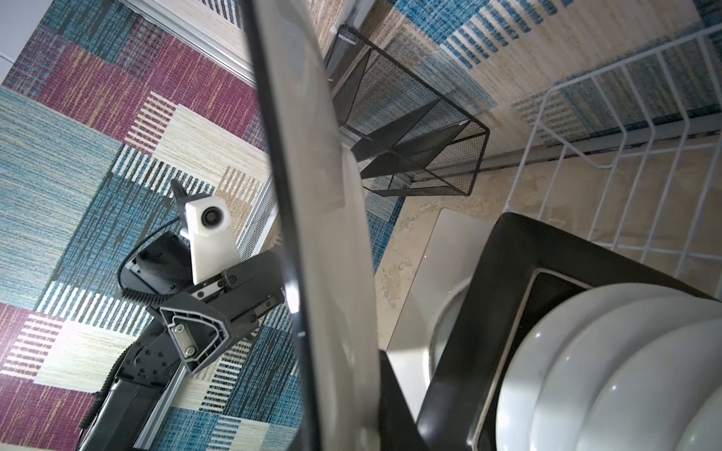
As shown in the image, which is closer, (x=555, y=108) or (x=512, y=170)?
(x=555, y=108)

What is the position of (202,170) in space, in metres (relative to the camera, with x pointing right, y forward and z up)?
(-0.404, 0.663, 0.127)

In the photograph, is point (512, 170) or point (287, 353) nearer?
point (512, 170)

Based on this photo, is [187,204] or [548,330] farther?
[187,204]

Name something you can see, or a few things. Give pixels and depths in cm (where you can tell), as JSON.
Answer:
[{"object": "held plate", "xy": [320, 234]}, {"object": "black square plate", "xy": [489, 312], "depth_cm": 19.5}]

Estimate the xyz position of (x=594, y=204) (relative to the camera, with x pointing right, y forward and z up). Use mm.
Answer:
(320, 343, 23)

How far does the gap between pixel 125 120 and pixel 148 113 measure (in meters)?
0.049

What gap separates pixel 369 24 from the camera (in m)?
0.398

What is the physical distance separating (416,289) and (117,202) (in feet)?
2.382

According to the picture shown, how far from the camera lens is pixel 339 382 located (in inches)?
2.63

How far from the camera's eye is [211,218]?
26.4cm

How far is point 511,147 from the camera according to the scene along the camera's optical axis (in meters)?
0.505

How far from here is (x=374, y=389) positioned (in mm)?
77

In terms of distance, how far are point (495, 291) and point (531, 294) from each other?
0.93 inches

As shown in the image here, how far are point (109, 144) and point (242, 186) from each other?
0.292 m

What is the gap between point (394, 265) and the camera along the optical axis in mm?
705

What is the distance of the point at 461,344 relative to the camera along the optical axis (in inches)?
7.76

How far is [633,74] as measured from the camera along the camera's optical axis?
0.973 ft
